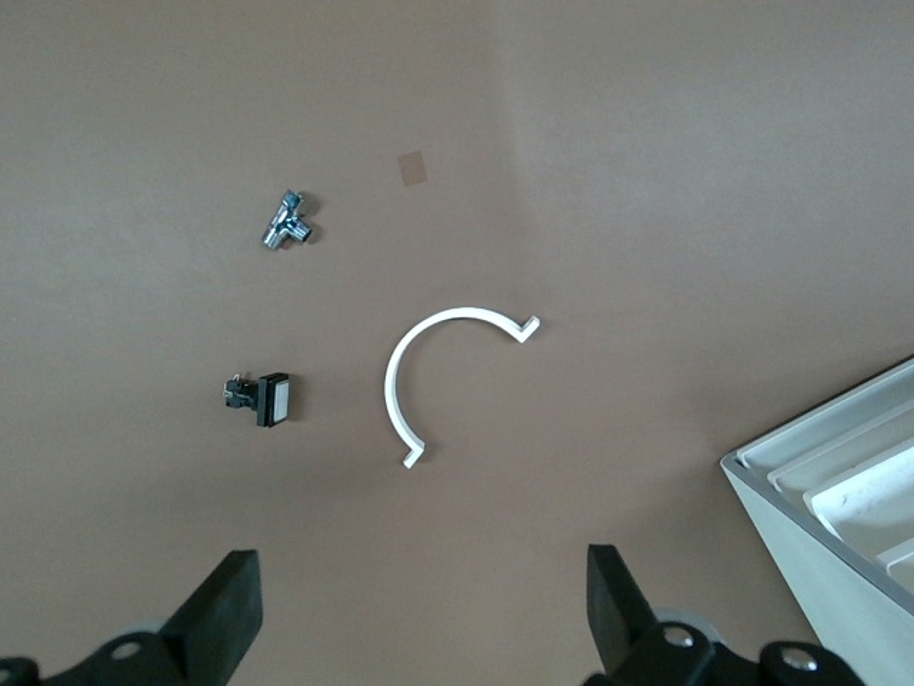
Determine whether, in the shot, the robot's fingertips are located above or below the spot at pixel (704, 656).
above

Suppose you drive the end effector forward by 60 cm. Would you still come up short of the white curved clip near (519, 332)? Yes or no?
no

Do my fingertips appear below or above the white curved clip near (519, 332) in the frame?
below

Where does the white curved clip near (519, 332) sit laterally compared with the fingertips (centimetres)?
6.6 to the right

